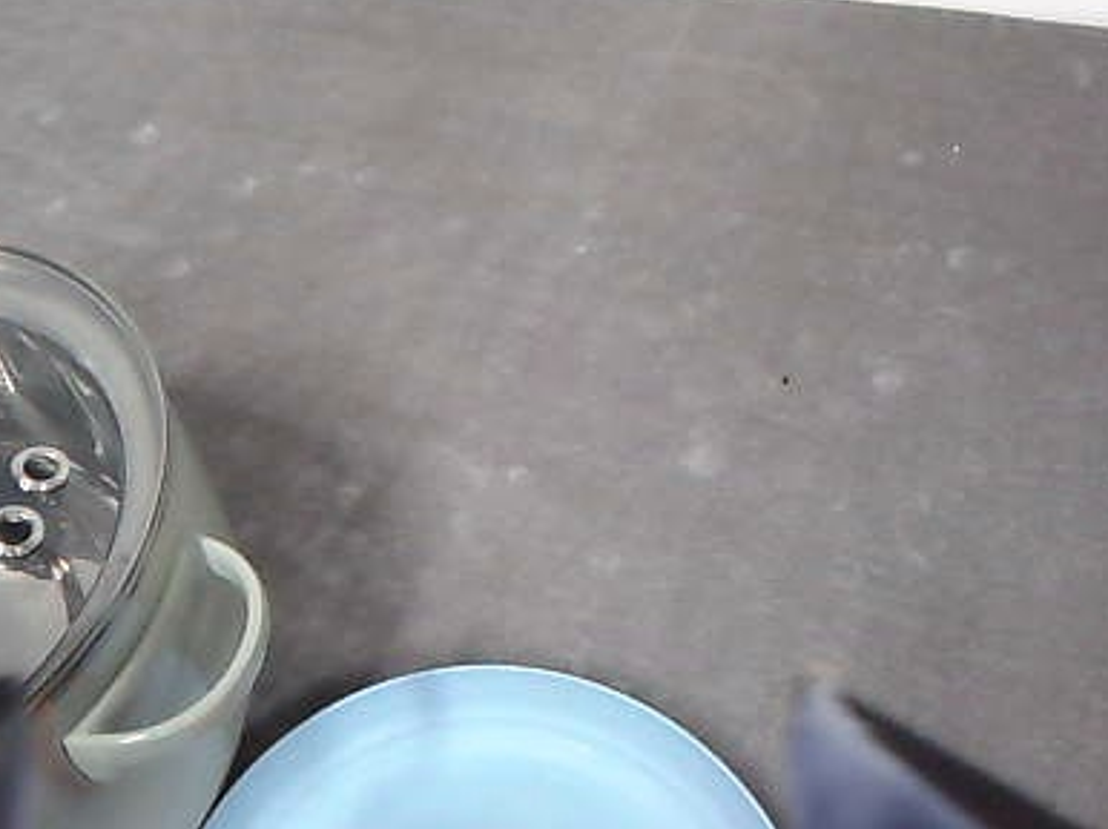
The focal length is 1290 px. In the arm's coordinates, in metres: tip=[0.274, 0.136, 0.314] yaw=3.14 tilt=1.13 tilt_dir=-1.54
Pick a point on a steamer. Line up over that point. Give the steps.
Steamer: at (90, 781)
Going straight down, the gripper lands: below the image
Gap right in the image ≈ -0.100 m
Gap up in the image ≈ 0.105 m
Image right, in the arm's axes = (cos(yaw), sin(yaw)) = (cos(3.14), sin(3.14)) = (-1.000, 0.002)
Image up, in the arm's axes = (-sin(yaw), cos(yaw)) = (-0.002, -1.000)
Move = gap right × image right + gap up × image up = -0.100 × (-1.000, 0.002) + 0.105 × (-0.002, -1.000) = (0.100, -0.105) m
Target = tip + move = (0.274, 0.136) + (0.100, -0.105) = (0.374, 0.031) m
Length of the move = √(0.100² + (-0.105)²) = 0.145 m
Lined up already (within 0.02 m)? 0.145 ≥ 0.02, so no
